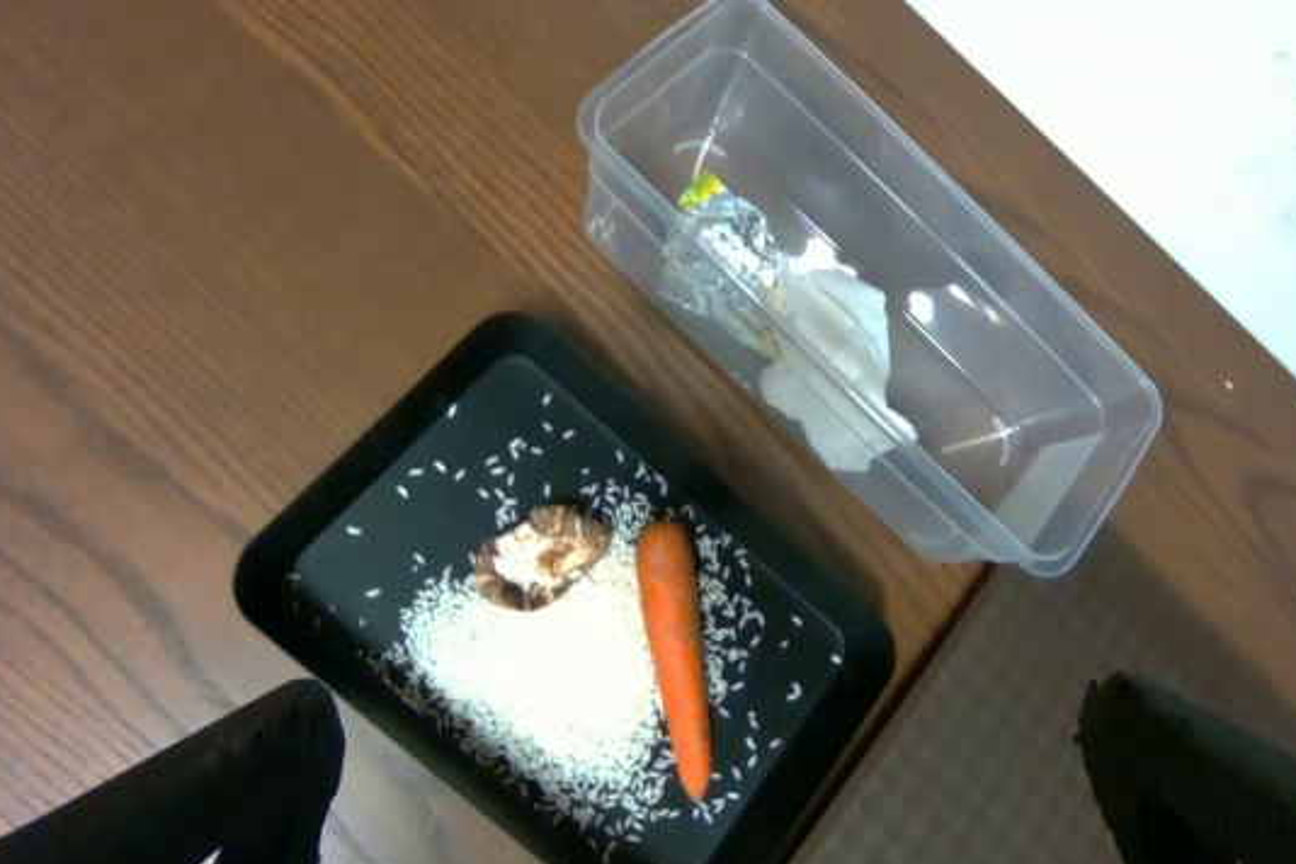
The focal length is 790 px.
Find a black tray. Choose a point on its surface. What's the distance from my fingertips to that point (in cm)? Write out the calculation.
Where the fingertips would meet: pixel (706, 717), depth ~ 9.5 cm
Black tray: pixel (311, 566), depth ~ 37.0 cm
Forward = object depth - fingertip depth = 37.0 - 9.5 = 27.5 cm
Right of the fingertips ~ -18.9 cm
Down from the fingertips ~ 2.7 cm
Straight-line distance = sqrt(forward**2 + right**2 + down**2) = sqrt(27.5**2 + (-18.9)**2 + 2.7**2) = 33.5 cm
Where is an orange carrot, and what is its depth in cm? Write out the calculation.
Position in the image: (668, 581)
Opposite edges: (659, 521), (699, 800)
Apparent size = sqrt((699 - 659)**2 + (800 - 521)**2) = 282 px
Physical size ~ 13.7 cm
Depth = focal length * physical size / apparent size = 790 * 13.7 / 282 = 38.4 cm
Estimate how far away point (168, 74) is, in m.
0.407
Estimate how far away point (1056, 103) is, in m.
0.546
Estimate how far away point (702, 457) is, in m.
0.439
